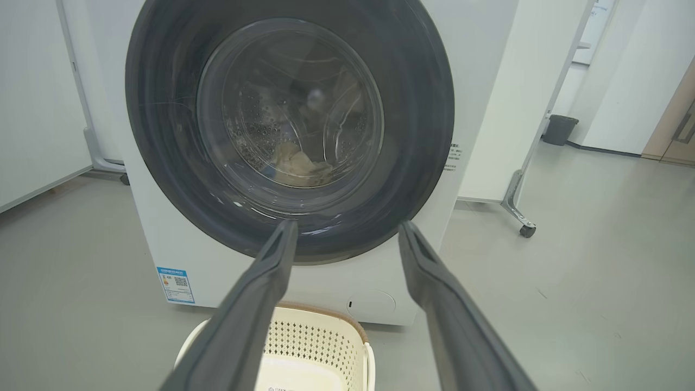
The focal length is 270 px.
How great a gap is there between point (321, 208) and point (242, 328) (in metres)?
0.44

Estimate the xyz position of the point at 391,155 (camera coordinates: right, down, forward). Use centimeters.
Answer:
(6.9, -5.3, 42.4)

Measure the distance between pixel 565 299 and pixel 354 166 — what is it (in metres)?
0.84

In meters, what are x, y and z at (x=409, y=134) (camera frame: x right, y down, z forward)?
(0.092, -0.081, 0.395)

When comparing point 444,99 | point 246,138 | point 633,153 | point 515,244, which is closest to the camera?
point 444,99

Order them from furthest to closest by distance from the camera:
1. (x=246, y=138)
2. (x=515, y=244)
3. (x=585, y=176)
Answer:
(x=585, y=176), (x=515, y=244), (x=246, y=138)

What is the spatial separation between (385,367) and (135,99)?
670mm

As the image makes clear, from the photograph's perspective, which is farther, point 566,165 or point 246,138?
point 566,165

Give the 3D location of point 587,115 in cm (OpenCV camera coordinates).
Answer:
(279.5, -86.5, 299.8)

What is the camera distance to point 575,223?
129.0cm

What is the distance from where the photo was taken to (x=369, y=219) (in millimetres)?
453

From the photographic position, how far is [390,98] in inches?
15.23

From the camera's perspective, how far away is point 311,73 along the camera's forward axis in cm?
42.4

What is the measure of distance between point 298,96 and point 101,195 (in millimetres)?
1131

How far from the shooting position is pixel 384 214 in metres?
0.45

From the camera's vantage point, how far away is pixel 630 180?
2085 mm

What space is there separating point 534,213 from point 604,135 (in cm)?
273.1

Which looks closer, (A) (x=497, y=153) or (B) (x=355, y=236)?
(B) (x=355, y=236)

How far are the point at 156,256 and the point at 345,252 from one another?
0.40 metres

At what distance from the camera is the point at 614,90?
2759 mm

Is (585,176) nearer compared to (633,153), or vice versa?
(585,176)

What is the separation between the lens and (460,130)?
41.4cm

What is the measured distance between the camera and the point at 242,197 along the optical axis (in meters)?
0.48
